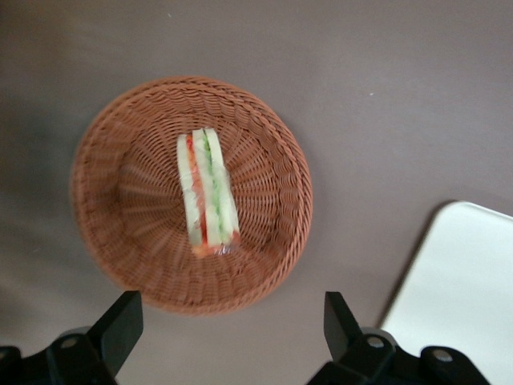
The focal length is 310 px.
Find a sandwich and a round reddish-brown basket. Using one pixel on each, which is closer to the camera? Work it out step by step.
Sandwich: pixel (211, 210), depth ≈ 32.2 cm
Round reddish-brown basket: pixel (127, 198), depth ≈ 41.5 cm
Depths: 32.2 < 41.5
Closer: sandwich
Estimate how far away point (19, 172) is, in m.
0.43
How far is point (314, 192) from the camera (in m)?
0.41
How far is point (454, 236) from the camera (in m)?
0.41
